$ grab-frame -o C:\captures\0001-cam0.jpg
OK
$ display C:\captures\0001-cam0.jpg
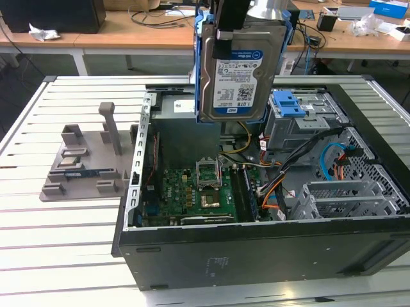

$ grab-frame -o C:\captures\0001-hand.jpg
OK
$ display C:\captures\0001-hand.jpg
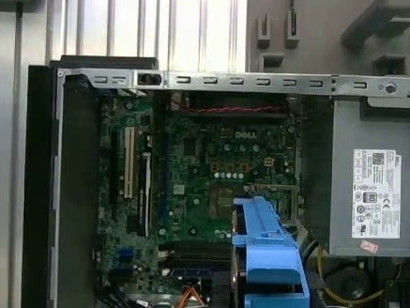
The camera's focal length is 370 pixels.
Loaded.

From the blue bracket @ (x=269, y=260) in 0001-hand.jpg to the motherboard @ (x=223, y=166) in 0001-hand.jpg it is 0.339 meters.
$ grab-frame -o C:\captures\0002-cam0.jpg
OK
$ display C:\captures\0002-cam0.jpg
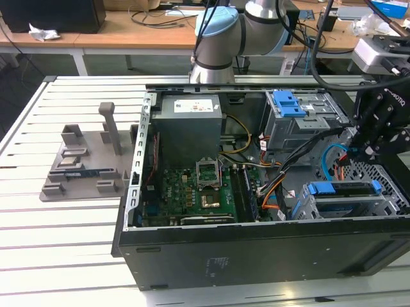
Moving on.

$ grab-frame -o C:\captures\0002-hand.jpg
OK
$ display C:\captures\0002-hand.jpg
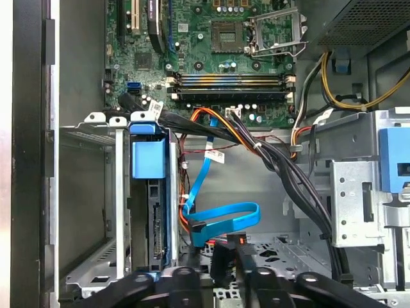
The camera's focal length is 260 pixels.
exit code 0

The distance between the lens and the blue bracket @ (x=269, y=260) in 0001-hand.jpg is 0.127 meters.
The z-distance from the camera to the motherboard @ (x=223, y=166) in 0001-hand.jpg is 0.465 meters.
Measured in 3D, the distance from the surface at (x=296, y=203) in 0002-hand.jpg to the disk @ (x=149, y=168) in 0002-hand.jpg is 0.131 meters.
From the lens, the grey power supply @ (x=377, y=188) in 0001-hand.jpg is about 0.314 meters away.
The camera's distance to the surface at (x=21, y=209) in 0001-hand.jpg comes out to 0.505 meters.
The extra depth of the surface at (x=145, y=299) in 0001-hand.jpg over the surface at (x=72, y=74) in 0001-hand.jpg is 0.148 meters.
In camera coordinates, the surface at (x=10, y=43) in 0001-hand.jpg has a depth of 0.505 meters.
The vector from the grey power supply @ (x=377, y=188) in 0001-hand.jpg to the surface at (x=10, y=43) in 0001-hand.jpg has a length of 0.481 meters.
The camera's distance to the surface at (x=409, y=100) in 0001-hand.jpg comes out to 0.298 meters.
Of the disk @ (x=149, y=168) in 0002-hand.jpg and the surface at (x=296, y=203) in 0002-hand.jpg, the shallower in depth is the disk @ (x=149, y=168) in 0002-hand.jpg.
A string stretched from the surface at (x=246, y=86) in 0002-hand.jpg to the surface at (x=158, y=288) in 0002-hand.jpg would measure 0.270 meters.
